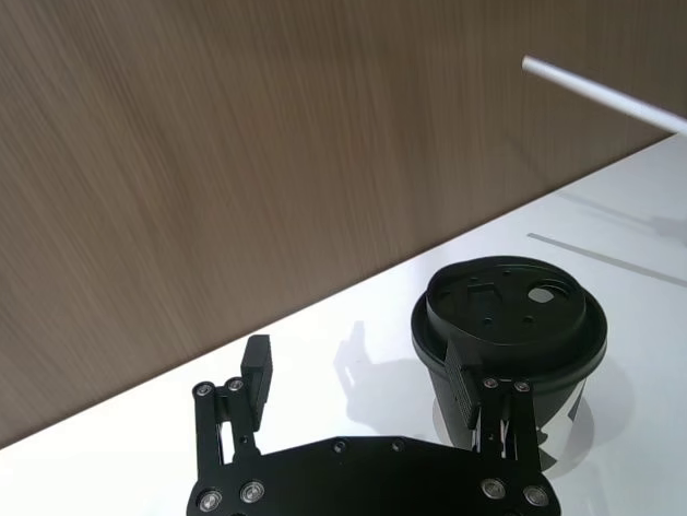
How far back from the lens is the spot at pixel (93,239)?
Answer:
Around 313 millimeters.
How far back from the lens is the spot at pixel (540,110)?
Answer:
Around 455 millimeters.
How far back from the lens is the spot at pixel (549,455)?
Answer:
Around 232 millimeters.
